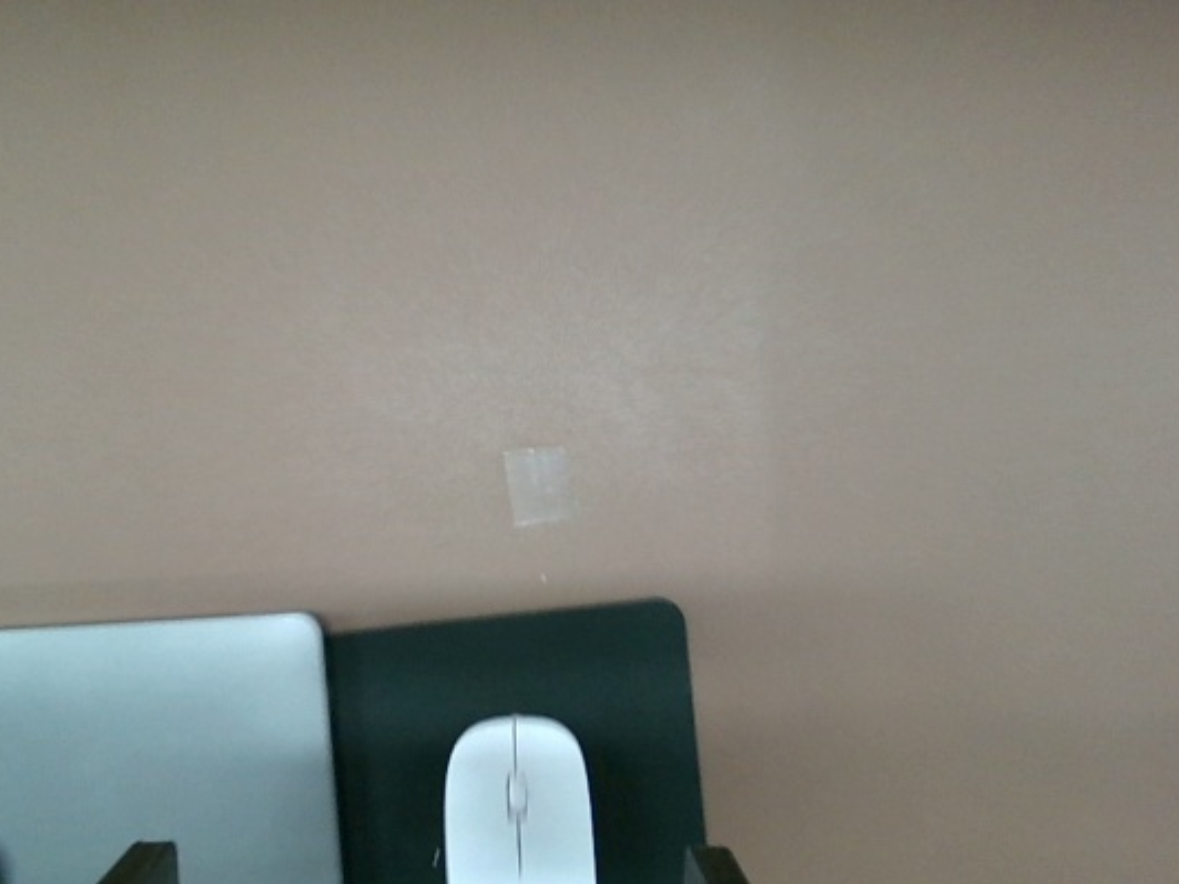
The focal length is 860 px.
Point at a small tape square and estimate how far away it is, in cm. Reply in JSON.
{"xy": [537, 486], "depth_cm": 34.5}
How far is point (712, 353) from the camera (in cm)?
33.8
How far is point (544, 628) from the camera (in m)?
0.346
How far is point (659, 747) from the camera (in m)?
0.345
